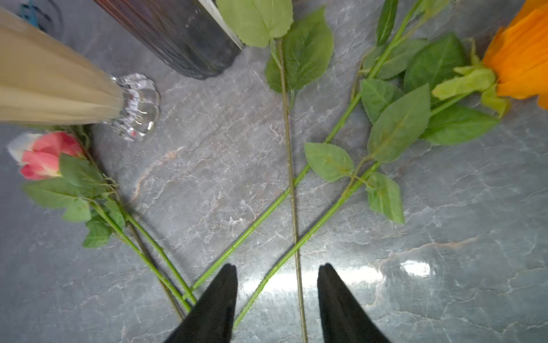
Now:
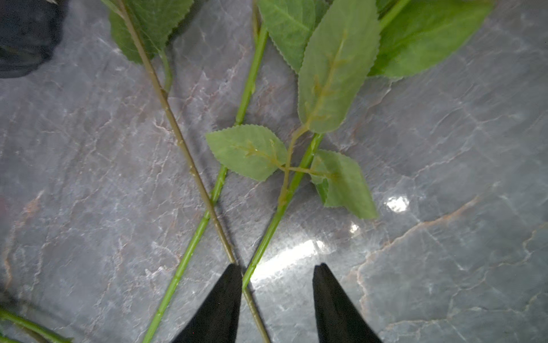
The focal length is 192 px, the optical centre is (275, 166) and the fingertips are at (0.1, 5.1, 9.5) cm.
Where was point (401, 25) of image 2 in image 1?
[444, 116]
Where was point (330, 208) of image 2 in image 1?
[372, 212]
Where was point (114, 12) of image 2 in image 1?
[275, 62]
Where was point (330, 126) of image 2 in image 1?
[387, 159]
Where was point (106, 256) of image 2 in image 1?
[207, 200]
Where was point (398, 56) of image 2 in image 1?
[438, 132]
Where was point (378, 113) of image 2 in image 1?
[419, 161]
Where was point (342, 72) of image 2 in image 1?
[402, 131]
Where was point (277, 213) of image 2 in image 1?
[335, 204]
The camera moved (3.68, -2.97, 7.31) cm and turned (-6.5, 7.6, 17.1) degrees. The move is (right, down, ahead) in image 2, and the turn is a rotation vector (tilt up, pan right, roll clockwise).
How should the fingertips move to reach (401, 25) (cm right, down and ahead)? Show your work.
Match in image 1: (444, 116)
Lens distortion: small, but non-square pixels can throw off triangulation
Depth: about 8.7 cm
Right of the camera: about 5.7 cm
Down from the camera: about -5.9 cm
From the fingertips = (right, down, depth) - fingertips = (5.7, -5.9, 8.7) - (0.1, 5.1, 9.5) = (5.6, -11.0, -0.8) cm
Would closing now pinch that exact spot? no
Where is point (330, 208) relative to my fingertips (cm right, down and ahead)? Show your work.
Match in image 1: (372, 212)
Lens distortion: small
Without the rotation = (372, 212) rotated by (6.5, -7.6, -17.1) degrees = (347, 163)
Disparity in y = 163 - 208 = -45 px
Pixels from centre = 163 - 166 = -3 px
Depth = (focal length * move down - pixels from centre * move ahead) / disparity = (192 * (-2.97) - (-3) * 7.31) / (-45) = (-570.24 - (-21.93)) / (-45) = -548.31 / (-45) = 12.2 cm
Right of the camera: about 3.5 cm
Down from the camera: about 2.5 cm
From the fingertips = (right, down, depth) - fingertips = (3.5, 2.5, 12.2) - (0.1, 5.1, 9.5) = (3.4, -2.6, 2.7) cm
Would closing now pinch that exact spot? no
